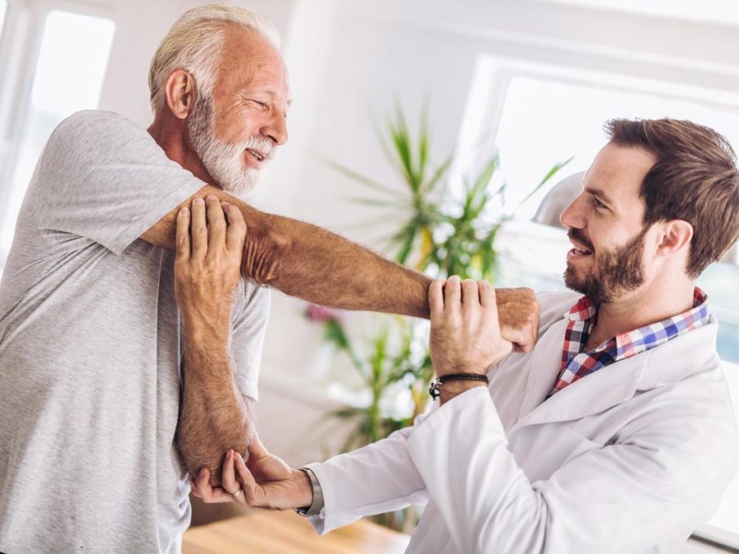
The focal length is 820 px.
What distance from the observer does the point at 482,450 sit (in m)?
1.21

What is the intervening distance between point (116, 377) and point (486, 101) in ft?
9.72

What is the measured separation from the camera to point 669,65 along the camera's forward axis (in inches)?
137

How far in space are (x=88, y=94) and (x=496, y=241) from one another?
263cm

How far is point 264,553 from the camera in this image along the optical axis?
239cm

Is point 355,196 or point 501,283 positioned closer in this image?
point 501,283

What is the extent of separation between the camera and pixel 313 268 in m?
1.32

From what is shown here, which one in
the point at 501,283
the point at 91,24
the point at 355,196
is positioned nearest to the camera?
the point at 501,283

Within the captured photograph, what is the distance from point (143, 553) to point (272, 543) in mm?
1267

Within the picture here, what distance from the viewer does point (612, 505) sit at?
1.21m

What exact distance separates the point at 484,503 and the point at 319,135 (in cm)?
301

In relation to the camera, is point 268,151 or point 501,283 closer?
point 268,151

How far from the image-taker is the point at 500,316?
133cm

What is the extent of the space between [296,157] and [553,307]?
7.82 ft

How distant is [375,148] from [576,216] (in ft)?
8.09

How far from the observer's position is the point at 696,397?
1.32m

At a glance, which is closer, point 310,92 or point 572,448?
point 572,448

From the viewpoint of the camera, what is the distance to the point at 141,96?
409 cm

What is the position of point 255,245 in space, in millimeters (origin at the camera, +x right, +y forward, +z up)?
(-181, 1298, 50)

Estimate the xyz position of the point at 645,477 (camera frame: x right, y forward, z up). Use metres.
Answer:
(0.41, 1.22, -0.29)

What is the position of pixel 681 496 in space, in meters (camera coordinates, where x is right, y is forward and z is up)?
(0.47, 1.24, -0.33)

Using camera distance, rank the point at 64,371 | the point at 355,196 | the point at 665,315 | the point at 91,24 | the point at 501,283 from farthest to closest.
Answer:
the point at 91,24, the point at 355,196, the point at 501,283, the point at 665,315, the point at 64,371

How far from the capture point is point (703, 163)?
143 cm
